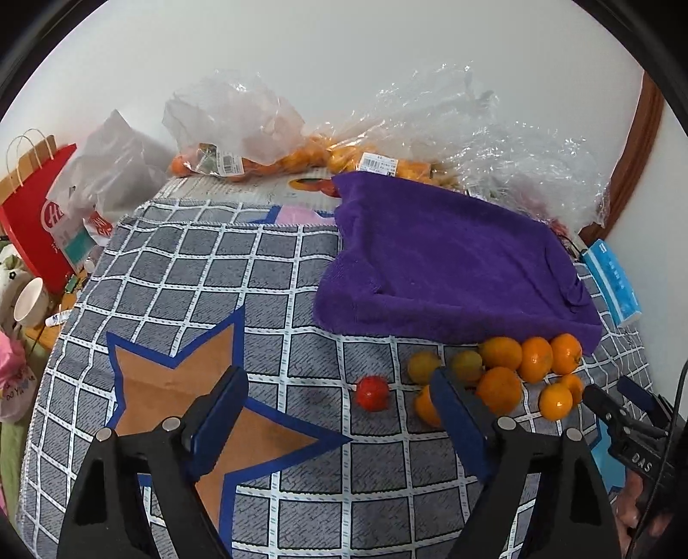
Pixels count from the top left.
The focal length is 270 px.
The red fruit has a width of 0.023 m.
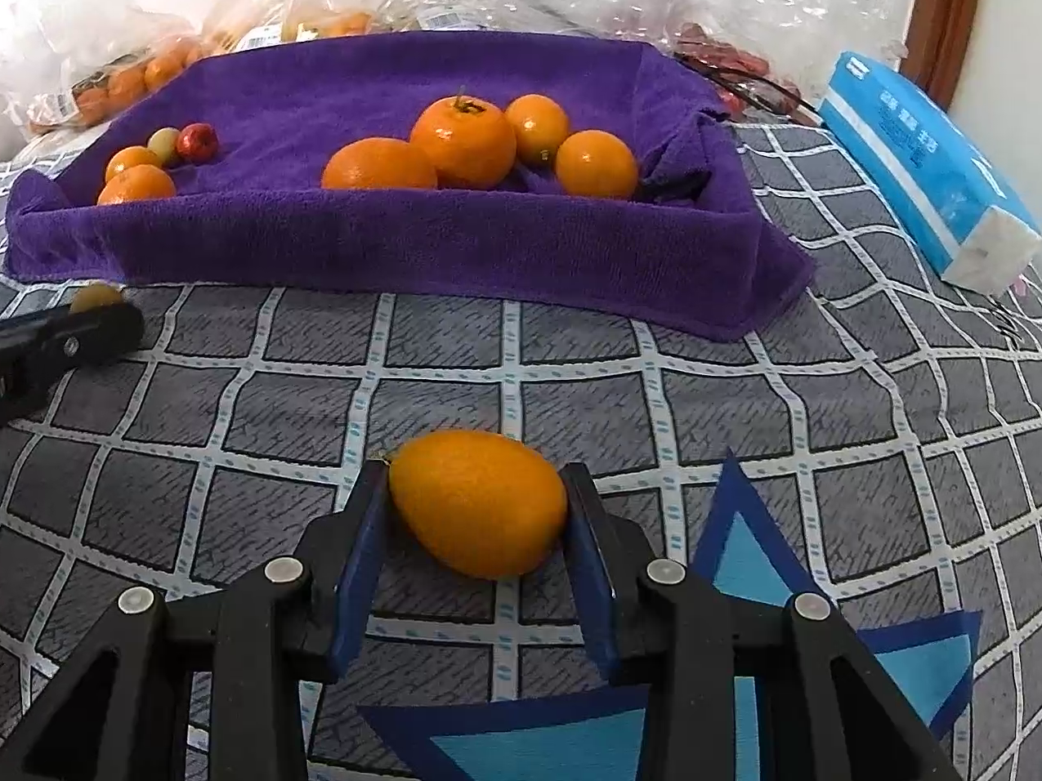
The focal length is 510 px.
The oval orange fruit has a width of 0.037 m.
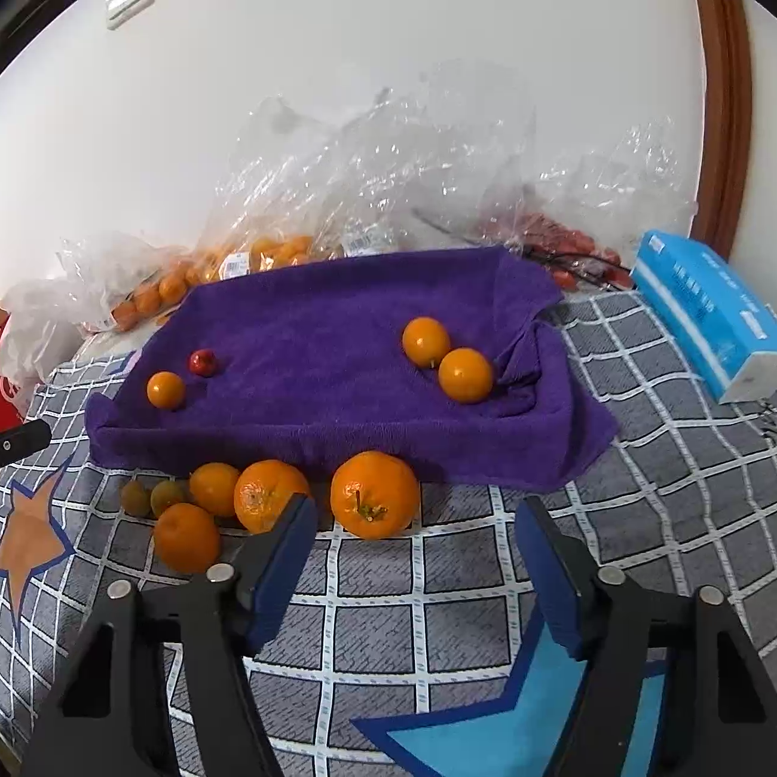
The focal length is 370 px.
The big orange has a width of 0.042 m.
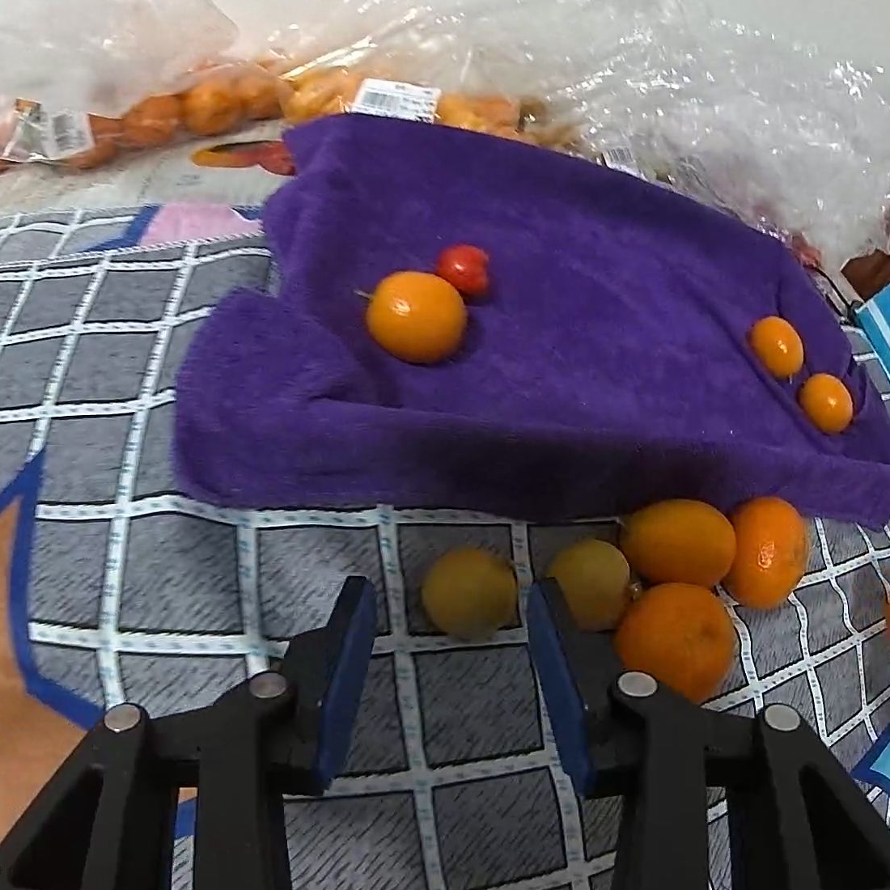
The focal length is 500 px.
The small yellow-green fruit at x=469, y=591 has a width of 0.026 m.
